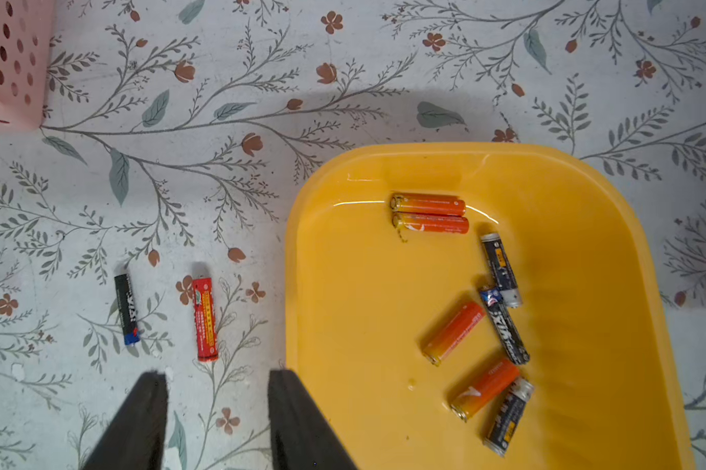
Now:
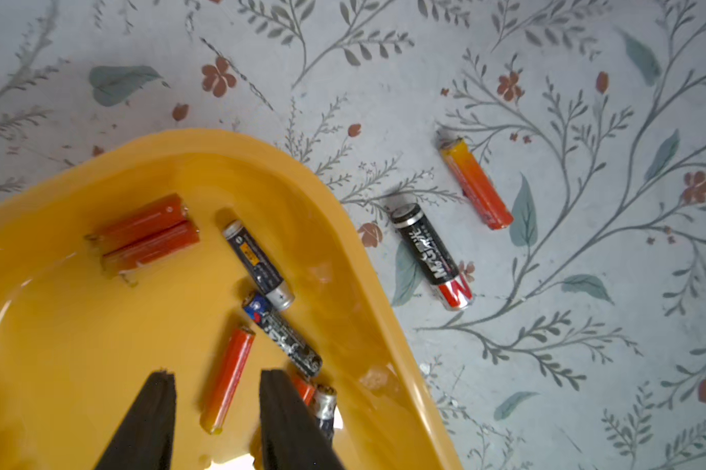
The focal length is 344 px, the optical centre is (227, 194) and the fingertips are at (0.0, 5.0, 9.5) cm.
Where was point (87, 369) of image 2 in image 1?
[358, 277]
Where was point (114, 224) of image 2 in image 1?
[413, 196]
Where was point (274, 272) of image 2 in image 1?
[513, 278]
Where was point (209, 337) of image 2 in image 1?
[444, 302]
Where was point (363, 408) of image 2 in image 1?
[555, 408]
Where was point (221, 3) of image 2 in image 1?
[522, 97]
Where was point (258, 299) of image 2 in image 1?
[493, 291]
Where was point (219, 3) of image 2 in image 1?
[520, 97]
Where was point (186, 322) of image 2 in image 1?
[434, 282]
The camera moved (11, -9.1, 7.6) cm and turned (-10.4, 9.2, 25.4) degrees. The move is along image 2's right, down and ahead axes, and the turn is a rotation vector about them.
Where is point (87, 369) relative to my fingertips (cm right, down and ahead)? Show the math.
Same point in image 1: (358, 277)
Lens distortion: small
Without the rotation = (358, 277) rotated by (10.4, -9.2, -25.4) degrees = (306, 164)
Parallax in x = 306 - 87 = 219 px
Pixels from centre = 306 - 227 = 79 px
Depth = (focal length * move right - pixels from centre * move ahead) / parallax = (344 * 11 - 79 * 7.6) / 219 = (3784 - 600.4) / 219 = 3183.6 / 219 = 14.5 cm
Right of the camera ≈ -5.9 cm
Down from the camera ≈ 6.9 cm
Offset = (right, down, depth) - fingertips = (-5.9, 6.9, 14.5) - (0.0, 5.0, 9.5) = (-5.9, 1.9, 5.0) cm
Would the fingertips close on that exact spot? no
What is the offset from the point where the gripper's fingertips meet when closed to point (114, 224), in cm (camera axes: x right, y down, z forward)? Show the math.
Same point in image 1: (413, 196)
Lens distortion: small
Without the rotation = (413, 196) rotated by (10.4, -9.2, -25.4) degrees = (324, 71)
Parallax in x = 324 - 114 = 210 px
Pixels from centre = 324 - 227 = 97 px
Depth = (focal length * move right - pixels from centre * move ahead) / parallax = (344 * 11 - 97 * 7.6) / 210 = (3784 - 737.2) / 210 = 3046.8 / 210 = 14.5 cm
Right of the camera = (x - centre x) * depth / focal length = (114 - 227) * 14.5 / 344 = -4.8 cm
Down from the camera = (y - centre y) * depth / focal length = (224 - 194) * 14.5 / 344 = 1.3 cm
Offset = (right, down, depth) - fingertips = (-4.8, 1.3, 14.5) - (0.0, 5.0, 9.5) = (-4.8, -3.7, 5.0) cm
Would the fingertips close on that exact spot? no
